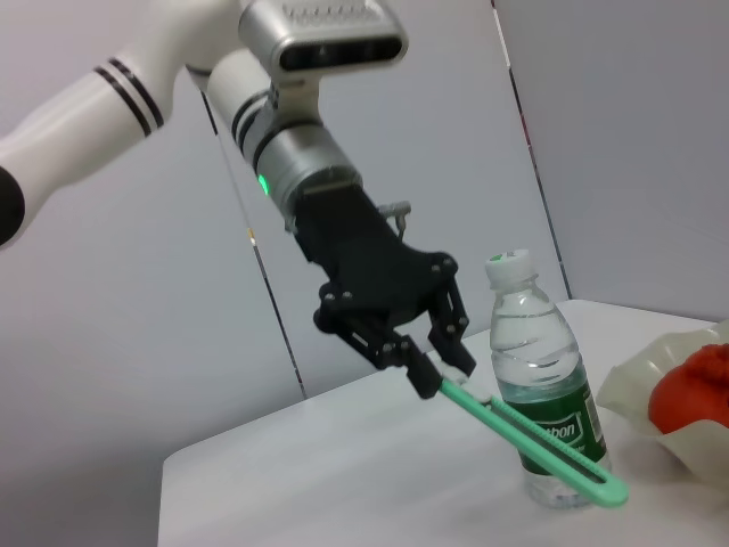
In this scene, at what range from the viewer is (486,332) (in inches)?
36.99

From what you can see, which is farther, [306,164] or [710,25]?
[710,25]

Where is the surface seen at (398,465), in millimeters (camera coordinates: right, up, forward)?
(23, -170, 619)

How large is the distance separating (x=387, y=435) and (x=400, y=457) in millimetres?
59

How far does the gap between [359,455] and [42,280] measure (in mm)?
429

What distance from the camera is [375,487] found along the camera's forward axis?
0.591 metres

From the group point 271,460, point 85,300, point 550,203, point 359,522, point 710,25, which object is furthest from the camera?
point 550,203

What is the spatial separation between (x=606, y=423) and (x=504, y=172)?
445 millimetres

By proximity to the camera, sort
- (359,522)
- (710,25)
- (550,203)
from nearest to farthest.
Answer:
(359,522) → (710,25) → (550,203)

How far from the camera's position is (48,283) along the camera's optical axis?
0.809 meters

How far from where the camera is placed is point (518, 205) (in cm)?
95.0

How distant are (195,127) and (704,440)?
650 mm

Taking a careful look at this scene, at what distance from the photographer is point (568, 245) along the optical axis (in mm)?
939

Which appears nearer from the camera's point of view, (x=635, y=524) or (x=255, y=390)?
(x=635, y=524)

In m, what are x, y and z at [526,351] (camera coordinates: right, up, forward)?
(0.102, -0.050, 0.455)

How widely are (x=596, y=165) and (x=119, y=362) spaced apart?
0.617 m

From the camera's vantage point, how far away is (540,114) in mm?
895

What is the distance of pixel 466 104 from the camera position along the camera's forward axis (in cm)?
91.6

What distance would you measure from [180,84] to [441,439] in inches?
20.11

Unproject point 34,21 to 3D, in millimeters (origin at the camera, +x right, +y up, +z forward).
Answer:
(-378, 285, 780)

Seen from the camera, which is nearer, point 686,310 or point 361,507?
point 361,507

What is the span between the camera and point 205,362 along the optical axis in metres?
0.867

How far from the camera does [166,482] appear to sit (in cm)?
75.1
